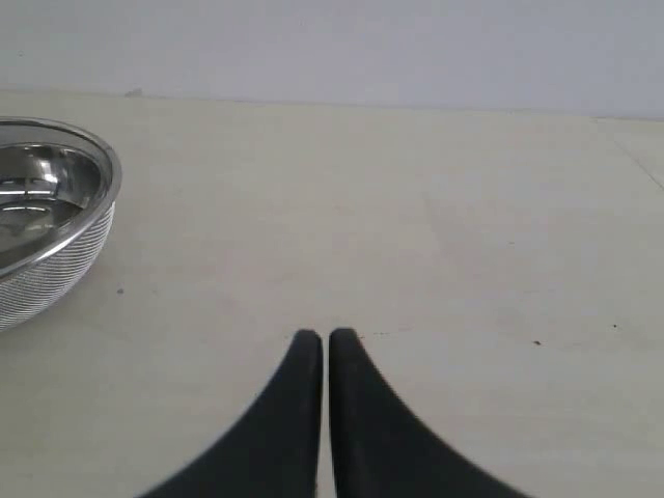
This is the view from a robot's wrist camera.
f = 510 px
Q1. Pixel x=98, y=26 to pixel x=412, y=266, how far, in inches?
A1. ~18.5 inches

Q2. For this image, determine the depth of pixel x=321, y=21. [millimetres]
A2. ~606 millimetres

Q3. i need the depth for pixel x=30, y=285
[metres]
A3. ~0.301 metres

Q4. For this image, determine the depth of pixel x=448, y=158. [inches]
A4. ~22.6 inches

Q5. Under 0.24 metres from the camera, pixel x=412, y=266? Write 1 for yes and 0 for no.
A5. 0

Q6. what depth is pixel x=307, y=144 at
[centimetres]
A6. ~58.1 centimetres

